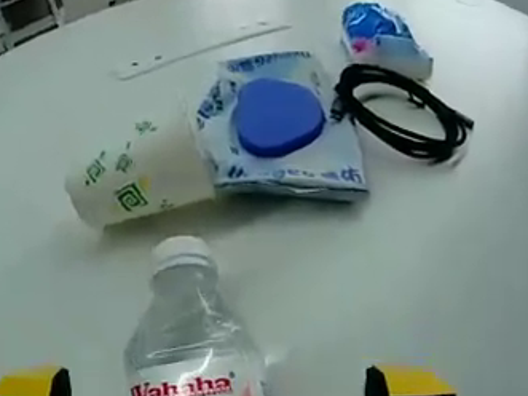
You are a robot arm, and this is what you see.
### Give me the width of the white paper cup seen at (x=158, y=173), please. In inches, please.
2

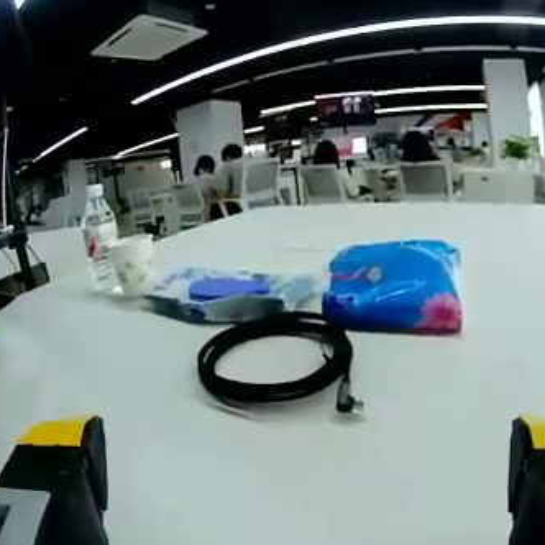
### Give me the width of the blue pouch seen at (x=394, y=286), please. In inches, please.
5

